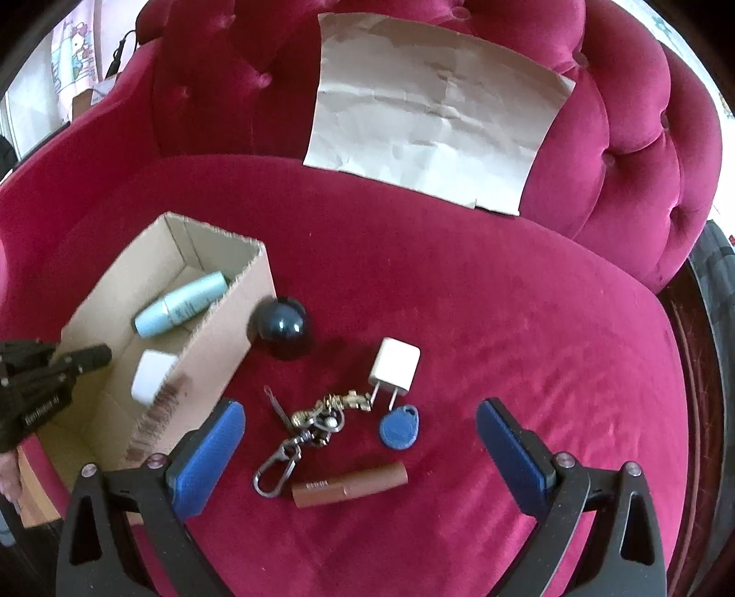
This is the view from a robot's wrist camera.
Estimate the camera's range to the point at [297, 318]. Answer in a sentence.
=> I'd say 18.5 cm.
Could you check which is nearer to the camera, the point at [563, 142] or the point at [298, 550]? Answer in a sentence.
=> The point at [298, 550] is in front.
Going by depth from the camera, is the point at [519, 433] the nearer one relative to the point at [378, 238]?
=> Yes.
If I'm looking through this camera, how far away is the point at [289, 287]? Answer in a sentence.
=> I'd estimate 24.0 cm.
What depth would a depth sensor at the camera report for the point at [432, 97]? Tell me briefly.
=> Estimated at 26.1 cm.
